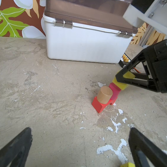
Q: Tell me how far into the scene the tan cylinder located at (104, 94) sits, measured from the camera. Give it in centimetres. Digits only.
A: 22
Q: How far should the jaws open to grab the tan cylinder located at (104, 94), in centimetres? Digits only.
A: 3
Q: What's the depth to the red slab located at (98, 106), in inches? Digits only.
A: 10
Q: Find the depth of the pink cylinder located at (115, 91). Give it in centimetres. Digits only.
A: 23
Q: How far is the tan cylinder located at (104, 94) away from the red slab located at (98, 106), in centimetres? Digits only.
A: 4
